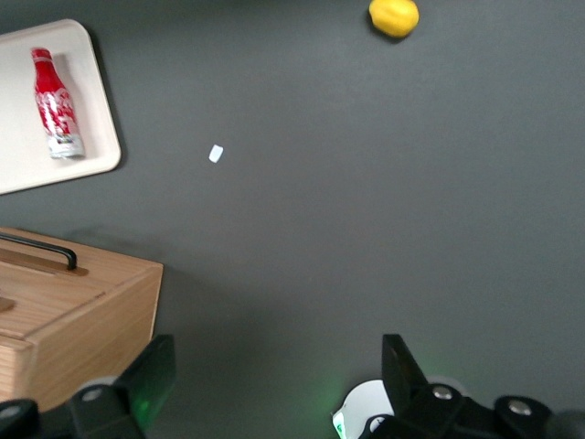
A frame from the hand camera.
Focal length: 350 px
Tell me the distance from the viewpoint to the tray near x=37, y=165. Give it in millimetres. Digits only.
Answer: 667
Check which of the cabinet near x=64, y=311 and the lemon near x=394, y=16 is farther from the camera.
Answer: lemon
From where this photo was taken, how far away is the bottle near x=56, y=102, in millimetres? Digits only.
Answer: 608
Tell me the distance from the camera to pixel x=79, y=21. Give it in millimetres. Digits only.
Answer: 628
How much distance lies between the bottle near x=56, y=102 and pixel x=88, y=69, point to point, in millimetres? Digits only.
Answer: 87
